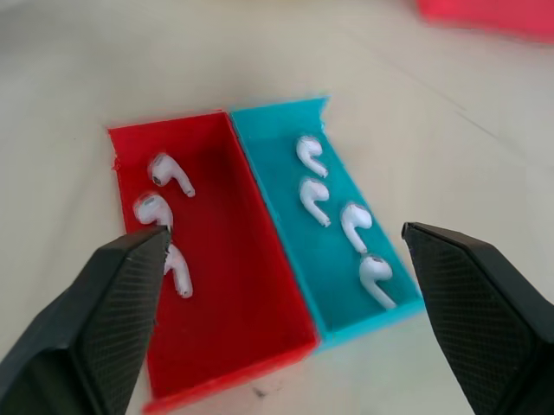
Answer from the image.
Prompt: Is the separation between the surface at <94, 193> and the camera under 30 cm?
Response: yes

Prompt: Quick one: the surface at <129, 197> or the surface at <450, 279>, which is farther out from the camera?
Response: surface at <129, 197>

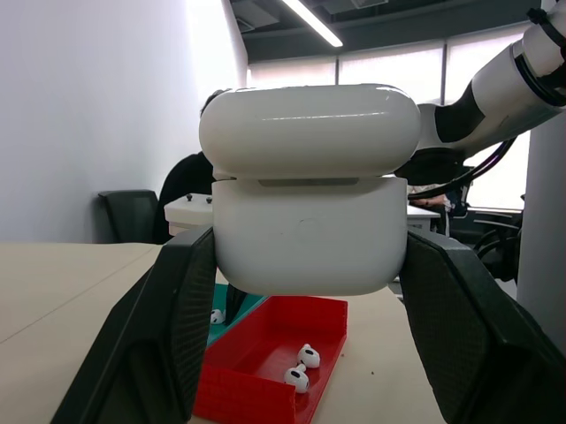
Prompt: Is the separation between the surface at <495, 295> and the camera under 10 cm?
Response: yes

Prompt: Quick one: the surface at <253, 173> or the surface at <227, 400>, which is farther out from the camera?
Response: surface at <227, 400>

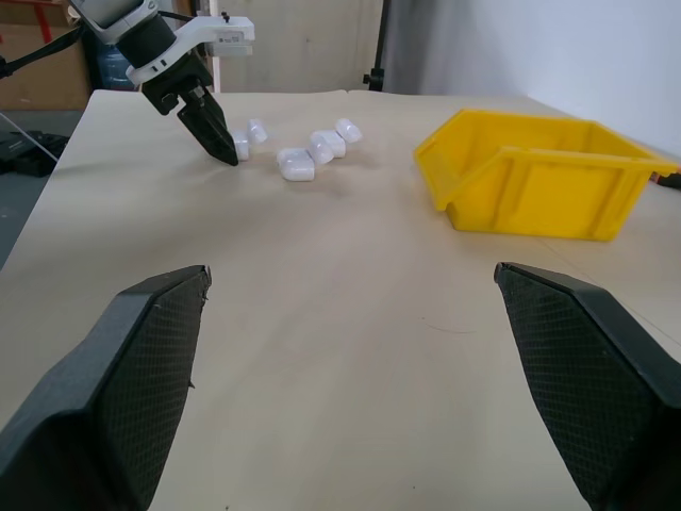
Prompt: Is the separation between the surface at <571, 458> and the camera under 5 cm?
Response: no

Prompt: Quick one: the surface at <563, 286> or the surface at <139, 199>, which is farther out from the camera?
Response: surface at <139, 199>

